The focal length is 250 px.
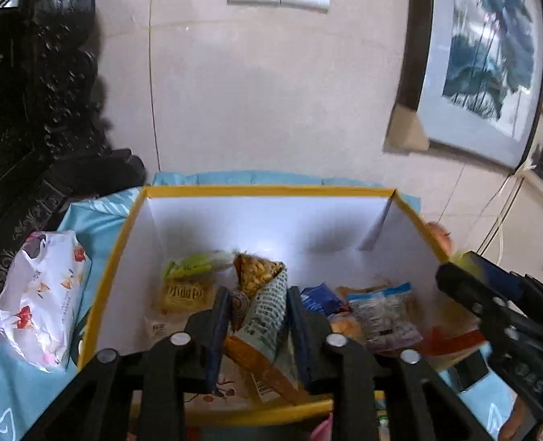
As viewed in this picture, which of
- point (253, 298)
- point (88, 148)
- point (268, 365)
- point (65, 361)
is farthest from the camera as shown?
point (88, 148)

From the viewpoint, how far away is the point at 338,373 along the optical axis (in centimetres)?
6.2

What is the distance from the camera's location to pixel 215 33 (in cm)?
31.6

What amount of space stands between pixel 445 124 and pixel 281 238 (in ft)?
1.550

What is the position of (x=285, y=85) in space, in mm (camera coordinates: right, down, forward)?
(27, -239, 394)

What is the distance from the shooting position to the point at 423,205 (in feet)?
2.047

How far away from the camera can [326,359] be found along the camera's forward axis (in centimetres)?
6.9

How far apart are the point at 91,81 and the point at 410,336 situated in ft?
1.717

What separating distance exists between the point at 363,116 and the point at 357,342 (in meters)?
0.477

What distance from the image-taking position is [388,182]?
0.556m

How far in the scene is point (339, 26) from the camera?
32.9cm

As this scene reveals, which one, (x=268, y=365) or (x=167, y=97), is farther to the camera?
(x=167, y=97)

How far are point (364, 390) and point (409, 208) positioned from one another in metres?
0.277

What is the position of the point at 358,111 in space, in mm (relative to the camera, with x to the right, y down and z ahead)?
(175, -217, 439)

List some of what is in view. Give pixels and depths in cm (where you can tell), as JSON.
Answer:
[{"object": "tissue pack", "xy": [42, 292]}, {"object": "orange snack packet", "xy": [261, 305], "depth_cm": 10.0}, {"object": "yellow-rimmed box", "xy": [269, 190], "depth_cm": 28.1}]

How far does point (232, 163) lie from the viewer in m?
0.475

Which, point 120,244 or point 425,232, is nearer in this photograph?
point 120,244

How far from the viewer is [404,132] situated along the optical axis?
43.1 cm
